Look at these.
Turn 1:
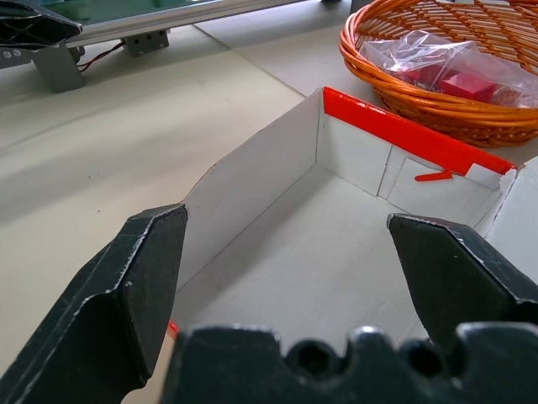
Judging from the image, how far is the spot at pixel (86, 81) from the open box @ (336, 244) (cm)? I'd say 37.1 cm.
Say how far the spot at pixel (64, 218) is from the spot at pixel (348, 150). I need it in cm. approx 23.5 cm
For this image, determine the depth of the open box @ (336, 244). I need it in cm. 24.3 cm.
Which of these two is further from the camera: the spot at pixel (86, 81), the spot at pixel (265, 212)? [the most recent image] Probably the spot at pixel (86, 81).
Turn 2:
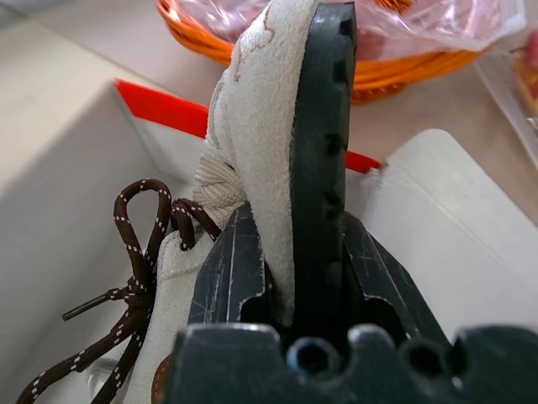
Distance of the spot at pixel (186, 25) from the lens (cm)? Roughly 22.7 cm.
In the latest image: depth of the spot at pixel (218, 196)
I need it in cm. It's 10.8 cm away.
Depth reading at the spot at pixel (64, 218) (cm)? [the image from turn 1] Close to 26.8 cm.
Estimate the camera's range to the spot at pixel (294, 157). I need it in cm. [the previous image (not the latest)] I'd say 26.6 cm.
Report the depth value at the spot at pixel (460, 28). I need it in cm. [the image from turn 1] 39.3 cm or so.
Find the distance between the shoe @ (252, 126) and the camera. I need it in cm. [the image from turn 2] Roughly 6.7 cm from the viewpoint.
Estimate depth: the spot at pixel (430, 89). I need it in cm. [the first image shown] Roughly 30.5 cm.
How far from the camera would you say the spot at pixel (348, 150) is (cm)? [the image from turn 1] 26.5 cm.
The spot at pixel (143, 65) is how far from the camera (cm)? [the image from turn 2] I'd say 28.6 cm.
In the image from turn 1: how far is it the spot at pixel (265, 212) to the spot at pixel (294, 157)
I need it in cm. 4.9 cm or so.
